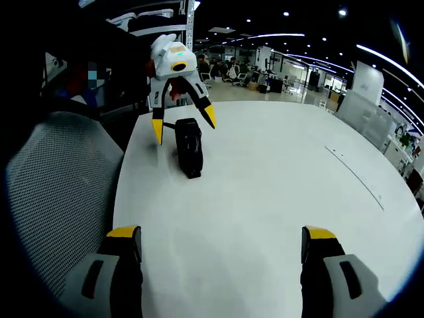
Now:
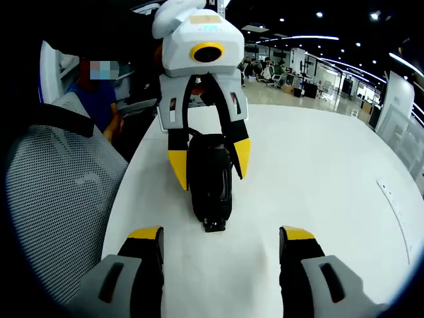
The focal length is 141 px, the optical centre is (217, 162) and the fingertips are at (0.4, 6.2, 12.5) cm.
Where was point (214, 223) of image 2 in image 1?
[194, 171]
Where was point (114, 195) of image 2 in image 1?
[116, 178]
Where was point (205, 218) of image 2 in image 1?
[188, 167]
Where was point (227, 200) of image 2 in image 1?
[199, 154]
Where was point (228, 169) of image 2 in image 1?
[199, 136]
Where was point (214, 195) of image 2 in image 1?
[191, 149]
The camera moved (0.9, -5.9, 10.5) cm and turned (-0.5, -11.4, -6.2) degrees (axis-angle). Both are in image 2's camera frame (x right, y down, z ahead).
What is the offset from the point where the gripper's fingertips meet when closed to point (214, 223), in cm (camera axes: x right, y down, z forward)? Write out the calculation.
Match in image 1: (194, 171)
Lens distortion: too large to triangulate
Depth by eye ≈ 14.9 cm
Right of the camera ≈ -0.3 cm
Down from the camera ≈ 6.9 cm
From the fingertips = (right, down, depth) − fingertips = (-0.3, 6.9, 14.9) − (0.4, 6.2, 12.5) = (-0.7, 0.7, 2.4) cm
Between the fingers? no
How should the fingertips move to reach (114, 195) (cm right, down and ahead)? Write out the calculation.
Match in image 1: (116, 178)
Lens distortion: large, but it has little effect on this depth
Corrected for the turn = (116, 178) rotated by (0.5, 11.4, 6.2) degrees = (153, 167)
Disparity in x = 153 − 114 = 39 px
Pixels from centre = 153 − 217 = -64 px
Depth = (focal length × move right − pixels from centre × move ahead) / disparity = (141 × 0.9 − (-64) × 10.5) / 39 = (126.9 − (-672)) / 39 = 798.9 / 39 = 20.5 cm
Right of the camera ≈ -19.3 cm
Down from the camera ≈ 6.0 cm
From the fingertips = (right, down, depth) − fingertips = (-19.3, 6.0, 20.5) − (0.4, 6.2, 12.5) = (-19.7, -0.2, 8.0) cm
Between the fingers? no
